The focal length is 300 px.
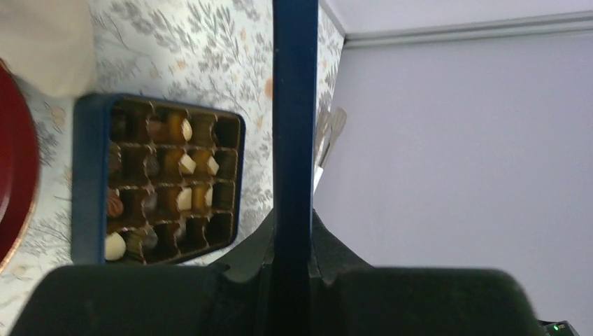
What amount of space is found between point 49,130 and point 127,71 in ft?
0.32

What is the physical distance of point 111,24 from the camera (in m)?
0.30

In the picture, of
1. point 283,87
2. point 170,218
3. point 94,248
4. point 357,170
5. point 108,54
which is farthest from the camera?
point 357,170

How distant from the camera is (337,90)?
82.4cm

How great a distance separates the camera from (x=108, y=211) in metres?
0.30

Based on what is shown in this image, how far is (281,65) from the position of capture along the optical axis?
3.05 inches

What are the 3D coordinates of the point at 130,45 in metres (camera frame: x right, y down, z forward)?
(-0.180, -0.135, 0.319)

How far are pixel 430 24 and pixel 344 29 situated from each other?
20.9 centimetres

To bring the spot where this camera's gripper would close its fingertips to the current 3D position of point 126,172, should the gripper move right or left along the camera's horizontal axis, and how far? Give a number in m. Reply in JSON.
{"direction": "left", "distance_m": 0.175}

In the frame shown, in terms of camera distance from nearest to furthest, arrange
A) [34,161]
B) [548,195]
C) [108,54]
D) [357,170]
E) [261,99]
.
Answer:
[34,161], [108,54], [261,99], [548,195], [357,170]

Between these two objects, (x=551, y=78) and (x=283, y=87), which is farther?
(x=551, y=78)

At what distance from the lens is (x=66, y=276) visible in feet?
0.11

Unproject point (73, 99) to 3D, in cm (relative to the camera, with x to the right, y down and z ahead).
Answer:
(-21.3, -6.8, 28.2)

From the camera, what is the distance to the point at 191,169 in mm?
384

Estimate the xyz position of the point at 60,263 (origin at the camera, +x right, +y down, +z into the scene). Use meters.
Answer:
(-0.234, 0.091, 0.292)

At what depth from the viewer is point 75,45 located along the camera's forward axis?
0.805ft

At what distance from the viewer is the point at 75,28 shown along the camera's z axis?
0.24 meters

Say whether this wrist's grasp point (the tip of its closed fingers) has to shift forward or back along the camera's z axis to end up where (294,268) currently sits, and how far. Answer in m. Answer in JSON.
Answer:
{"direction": "back", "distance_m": 0.062}

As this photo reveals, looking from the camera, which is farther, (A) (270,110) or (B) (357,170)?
(B) (357,170)

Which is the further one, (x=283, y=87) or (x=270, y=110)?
(x=270, y=110)

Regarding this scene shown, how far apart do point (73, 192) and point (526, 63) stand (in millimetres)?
808

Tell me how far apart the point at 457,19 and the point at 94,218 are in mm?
760

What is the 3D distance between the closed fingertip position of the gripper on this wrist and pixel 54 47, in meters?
0.23

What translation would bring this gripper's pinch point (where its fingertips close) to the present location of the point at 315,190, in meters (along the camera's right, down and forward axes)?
(0.049, 0.032, 0.662)

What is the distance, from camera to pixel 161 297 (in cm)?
3.1

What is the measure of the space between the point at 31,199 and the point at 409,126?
69.0 cm

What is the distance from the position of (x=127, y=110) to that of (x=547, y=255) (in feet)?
2.37
